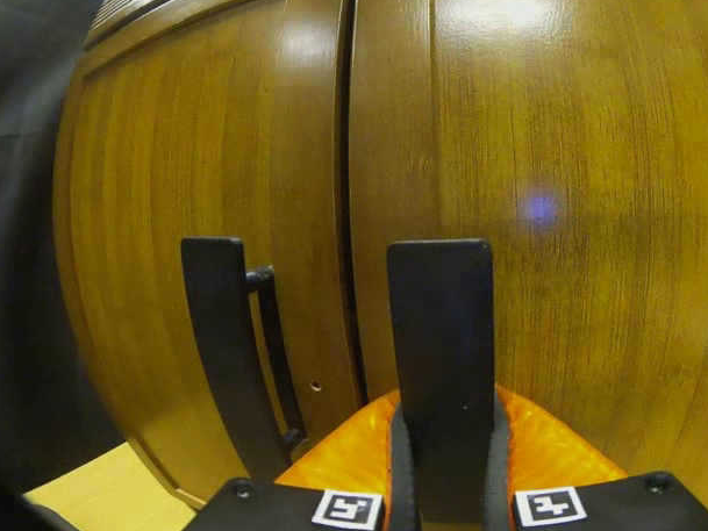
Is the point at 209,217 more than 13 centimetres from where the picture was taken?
yes
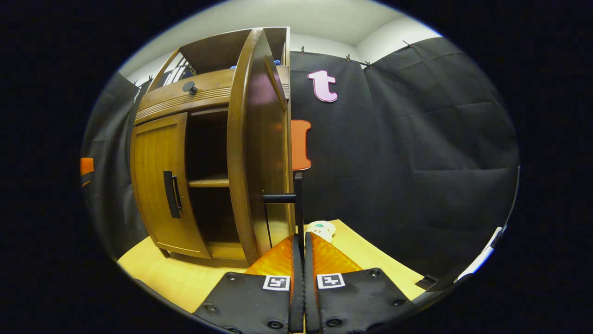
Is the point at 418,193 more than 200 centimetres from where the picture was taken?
no
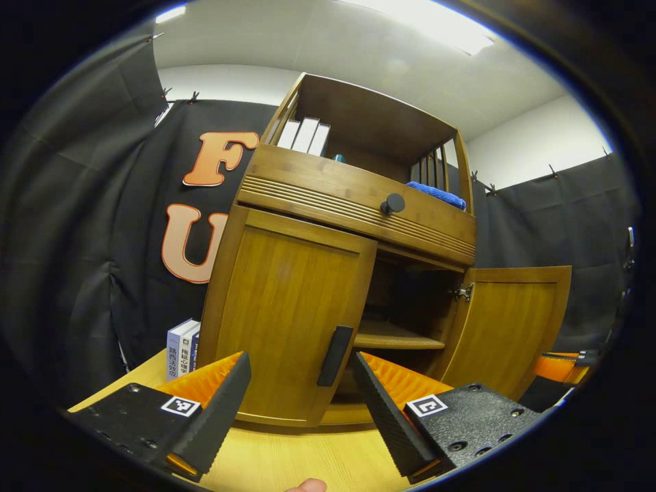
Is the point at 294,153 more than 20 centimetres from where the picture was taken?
yes
